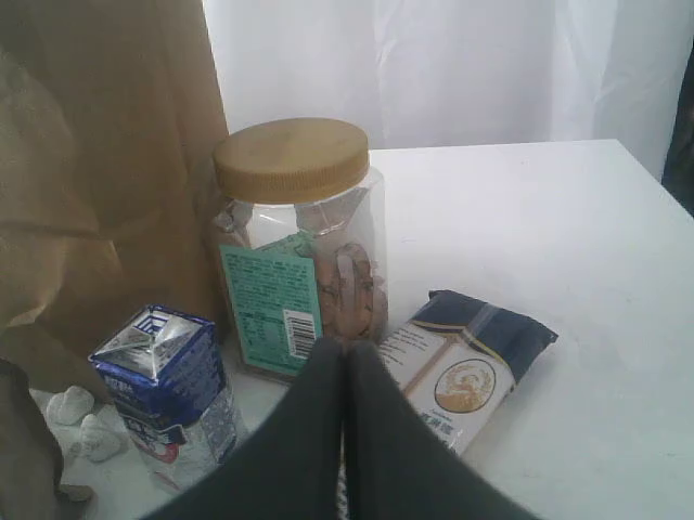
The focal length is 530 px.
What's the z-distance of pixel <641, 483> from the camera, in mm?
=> roughly 292 millimetres
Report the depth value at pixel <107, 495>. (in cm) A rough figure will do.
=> roughly 32 centimetres
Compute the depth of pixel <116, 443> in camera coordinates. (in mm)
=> roughly 347 millimetres
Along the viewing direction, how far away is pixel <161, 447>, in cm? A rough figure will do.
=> roughly 28 centimetres
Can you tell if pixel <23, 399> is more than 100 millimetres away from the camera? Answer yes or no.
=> yes
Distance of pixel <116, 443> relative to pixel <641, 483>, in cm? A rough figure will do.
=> roughly 31 centimetres
